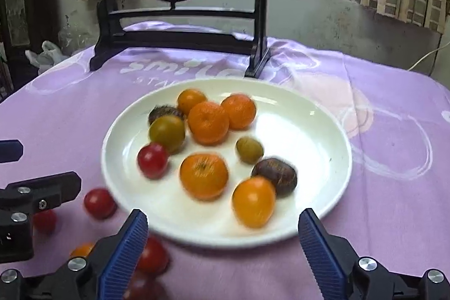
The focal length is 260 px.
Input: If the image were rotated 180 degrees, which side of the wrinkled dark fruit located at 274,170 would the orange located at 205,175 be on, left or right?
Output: Right
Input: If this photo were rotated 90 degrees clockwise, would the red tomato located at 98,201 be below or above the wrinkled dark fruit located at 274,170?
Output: Above
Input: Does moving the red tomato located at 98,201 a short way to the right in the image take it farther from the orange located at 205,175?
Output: No
